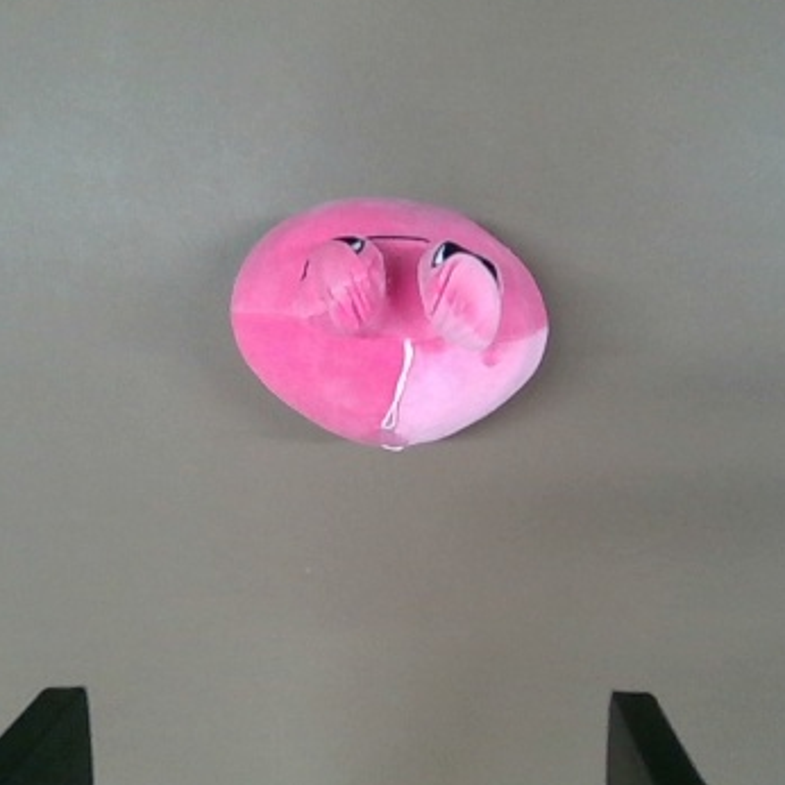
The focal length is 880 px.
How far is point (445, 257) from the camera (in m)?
0.455
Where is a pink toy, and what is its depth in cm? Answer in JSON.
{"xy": [389, 321], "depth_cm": 47.8}
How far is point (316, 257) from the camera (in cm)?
47.0
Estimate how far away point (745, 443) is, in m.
0.619
